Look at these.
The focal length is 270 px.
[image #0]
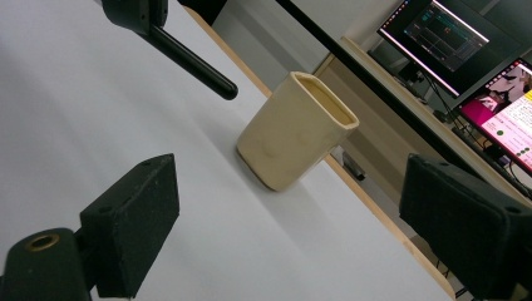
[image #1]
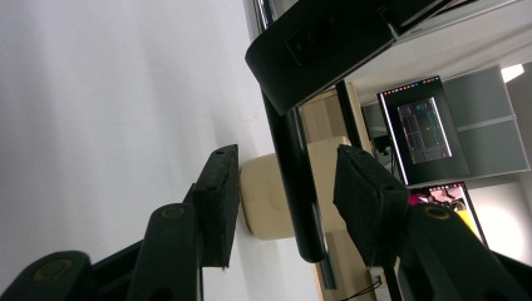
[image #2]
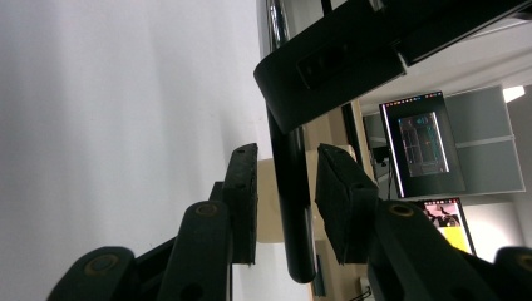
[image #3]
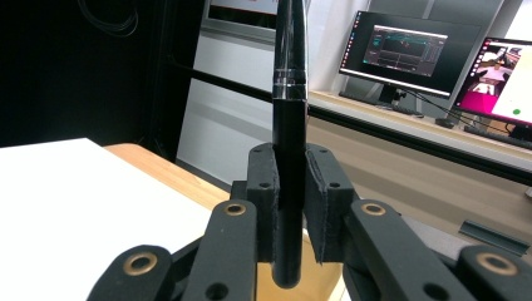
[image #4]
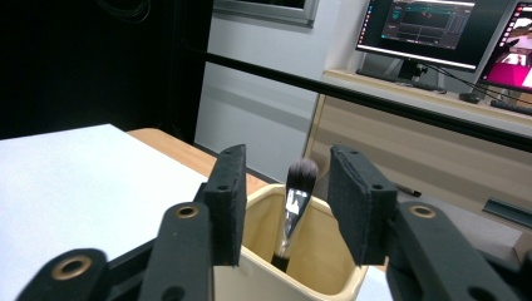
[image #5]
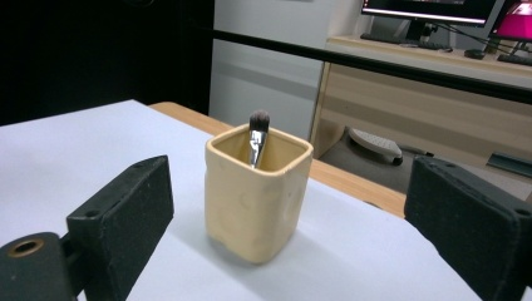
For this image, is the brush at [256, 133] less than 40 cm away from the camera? Yes
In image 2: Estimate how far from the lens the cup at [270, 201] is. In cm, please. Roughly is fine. Roughly 25 cm
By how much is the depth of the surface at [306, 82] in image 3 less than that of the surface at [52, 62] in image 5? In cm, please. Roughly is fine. 93 cm
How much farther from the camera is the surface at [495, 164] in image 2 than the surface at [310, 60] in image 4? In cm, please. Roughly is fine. 43 cm
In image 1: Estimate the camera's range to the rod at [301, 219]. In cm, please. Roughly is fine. Roughly 10 cm
